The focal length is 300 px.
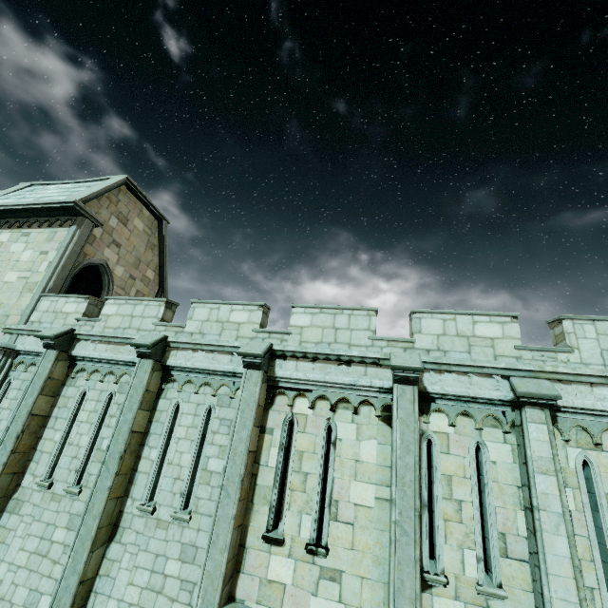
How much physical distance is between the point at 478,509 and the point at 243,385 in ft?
18.3

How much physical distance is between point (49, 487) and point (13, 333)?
5440 mm

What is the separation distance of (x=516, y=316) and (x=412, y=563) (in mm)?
5623

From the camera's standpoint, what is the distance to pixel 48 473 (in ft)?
27.0

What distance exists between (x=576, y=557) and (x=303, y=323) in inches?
267

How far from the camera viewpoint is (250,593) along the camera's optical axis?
6.20m

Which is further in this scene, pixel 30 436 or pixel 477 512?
pixel 30 436

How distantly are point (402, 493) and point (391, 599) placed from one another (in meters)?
1.64

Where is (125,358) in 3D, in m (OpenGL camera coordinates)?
(-5.23, -1.60, -8.93)

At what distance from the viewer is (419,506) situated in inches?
228

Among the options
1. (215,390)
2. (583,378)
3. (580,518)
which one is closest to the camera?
(580,518)

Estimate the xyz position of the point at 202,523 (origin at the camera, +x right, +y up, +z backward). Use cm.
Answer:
(-230, -501, -692)

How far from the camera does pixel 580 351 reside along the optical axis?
21.7 feet

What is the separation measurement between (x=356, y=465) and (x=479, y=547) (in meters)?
2.60

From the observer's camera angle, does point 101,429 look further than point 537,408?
Yes

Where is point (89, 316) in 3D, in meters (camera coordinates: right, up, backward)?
(-7.32, -0.44, -10.39)

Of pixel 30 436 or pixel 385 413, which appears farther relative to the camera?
pixel 30 436

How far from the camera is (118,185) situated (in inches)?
543

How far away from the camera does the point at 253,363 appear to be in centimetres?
756

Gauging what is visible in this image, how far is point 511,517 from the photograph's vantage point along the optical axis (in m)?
5.90

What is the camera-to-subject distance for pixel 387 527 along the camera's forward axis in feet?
20.4

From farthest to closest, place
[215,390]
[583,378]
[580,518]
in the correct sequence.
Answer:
1. [215,390]
2. [583,378]
3. [580,518]

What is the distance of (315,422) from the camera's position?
737 centimetres
